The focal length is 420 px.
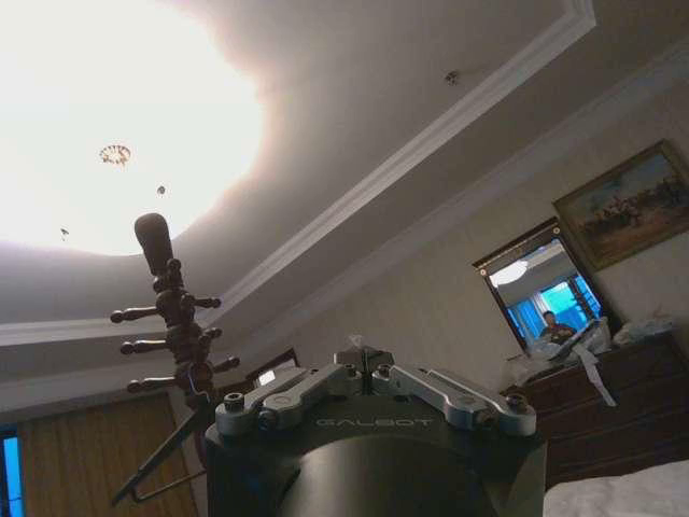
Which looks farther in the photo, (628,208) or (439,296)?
(439,296)

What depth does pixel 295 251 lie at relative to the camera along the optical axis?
3.557m

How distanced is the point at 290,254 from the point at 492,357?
1.914 meters

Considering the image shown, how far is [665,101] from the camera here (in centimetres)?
289.2

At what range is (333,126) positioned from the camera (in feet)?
7.978

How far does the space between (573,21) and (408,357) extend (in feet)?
9.309

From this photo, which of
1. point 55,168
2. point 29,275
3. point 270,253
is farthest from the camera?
point 270,253

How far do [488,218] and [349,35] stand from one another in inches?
86.68

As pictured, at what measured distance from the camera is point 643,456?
248.5 cm

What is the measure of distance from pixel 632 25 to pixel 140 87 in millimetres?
2730

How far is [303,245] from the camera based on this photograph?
138.01 inches

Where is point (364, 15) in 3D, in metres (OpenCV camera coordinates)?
(0.109, -1.082, 1.839)

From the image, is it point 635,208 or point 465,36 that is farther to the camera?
point 635,208

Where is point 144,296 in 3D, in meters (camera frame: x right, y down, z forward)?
(-1.589, 0.288, 3.421)

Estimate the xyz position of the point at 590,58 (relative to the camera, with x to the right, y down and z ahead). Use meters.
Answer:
(1.566, -1.267, 2.603)

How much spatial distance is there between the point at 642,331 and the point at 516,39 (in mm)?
1897

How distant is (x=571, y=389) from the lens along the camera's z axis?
2731 mm

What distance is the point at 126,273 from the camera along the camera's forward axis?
2.977 meters

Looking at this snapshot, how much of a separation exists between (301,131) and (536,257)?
2.130 m

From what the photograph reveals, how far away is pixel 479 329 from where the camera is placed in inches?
142.11

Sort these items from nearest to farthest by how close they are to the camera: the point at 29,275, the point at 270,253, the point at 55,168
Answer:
the point at 55,168, the point at 29,275, the point at 270,253

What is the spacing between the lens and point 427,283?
392.7cm
